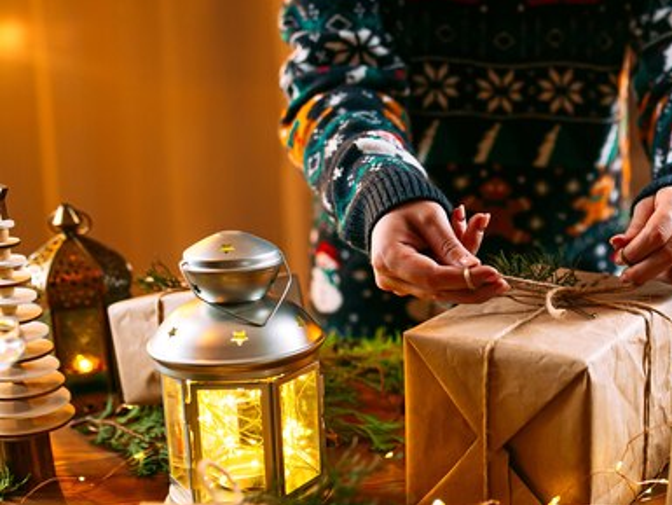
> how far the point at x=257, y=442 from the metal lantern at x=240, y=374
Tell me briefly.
0.2 feet or so.
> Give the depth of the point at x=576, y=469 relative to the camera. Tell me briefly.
Roughly 4.2 feet from the viewpoint.
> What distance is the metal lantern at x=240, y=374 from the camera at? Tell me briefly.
Looks like 4.1 feet.
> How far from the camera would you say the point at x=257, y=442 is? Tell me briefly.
That's 4.2 feet.
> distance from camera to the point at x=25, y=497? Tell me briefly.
Somewhere near 4.5 feet.
